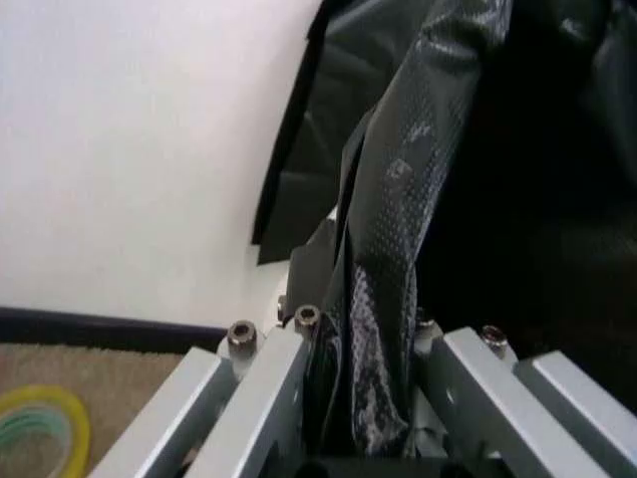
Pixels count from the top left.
Prompt: Q: distance between the surface at x=169, y=298 and the surface at x=16, y=159?
A: 0.435 metres B: 0.221 metres C: 0.112 metres D: 0.057 metres
Response: B

Prompt: Am I right that the surface at x=37, y=180 is closer to the camera than the surface at x=169, y=298, or not?
A: Yes B: No
Response: A

Prompt: How far is the surface at x=369, y=69 from me, looking through this camera?
A: 0.216 metres B: 0.647 metres C: 0.374 metres
Response: C

